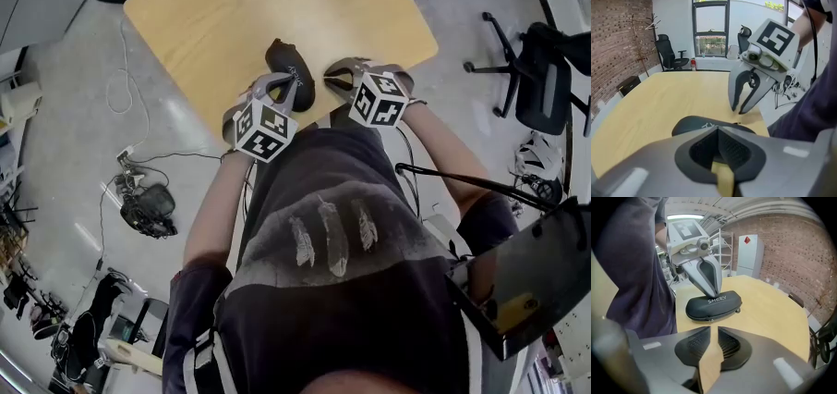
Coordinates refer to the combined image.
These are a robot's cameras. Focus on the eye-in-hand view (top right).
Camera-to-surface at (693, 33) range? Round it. Maybe 1.5 m.
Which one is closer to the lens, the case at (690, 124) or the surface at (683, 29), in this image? The case at (690, 124) is nearer.
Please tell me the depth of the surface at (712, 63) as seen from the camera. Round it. That's 1.8 m.
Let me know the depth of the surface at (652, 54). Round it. Close to 1.5 m.
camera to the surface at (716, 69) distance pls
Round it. Roughly 1.9 m from the viewpoint.
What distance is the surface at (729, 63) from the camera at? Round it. Roughly 1.7 m from the viewpoint.
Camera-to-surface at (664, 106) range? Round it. Its depth is about 0.2 m.
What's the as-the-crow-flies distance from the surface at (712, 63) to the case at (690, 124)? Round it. About 1.9 m apart.
